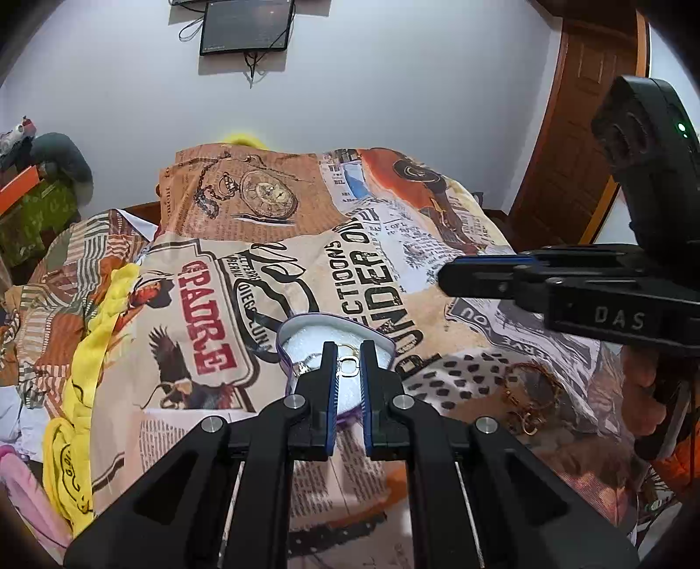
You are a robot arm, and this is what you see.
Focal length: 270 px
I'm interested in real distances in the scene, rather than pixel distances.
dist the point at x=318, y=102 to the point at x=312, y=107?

3.8 cm

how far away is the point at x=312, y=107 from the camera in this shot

113.0 cm

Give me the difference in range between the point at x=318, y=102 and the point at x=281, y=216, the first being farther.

61.0 cm

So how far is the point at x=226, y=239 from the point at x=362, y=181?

42.2 cm

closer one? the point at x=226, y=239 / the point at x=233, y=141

the point at x=226, y=239

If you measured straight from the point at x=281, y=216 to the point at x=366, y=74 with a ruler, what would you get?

110.4 cm

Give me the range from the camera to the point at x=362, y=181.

69.9 cm

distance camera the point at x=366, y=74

106.9 cm

